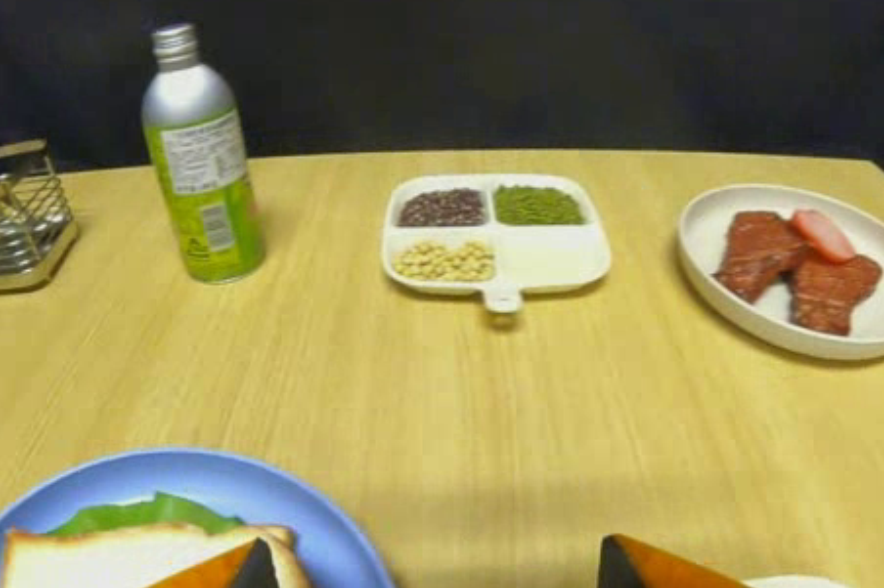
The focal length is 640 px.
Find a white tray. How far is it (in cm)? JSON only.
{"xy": [548, 254], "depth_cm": 44.8}
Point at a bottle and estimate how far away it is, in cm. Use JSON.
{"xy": [192, 114], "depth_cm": 36.6}
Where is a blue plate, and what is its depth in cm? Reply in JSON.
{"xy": [218, 479], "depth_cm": 27.7}
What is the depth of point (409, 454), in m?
0.321
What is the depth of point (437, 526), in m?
0.283
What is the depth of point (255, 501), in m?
0.274
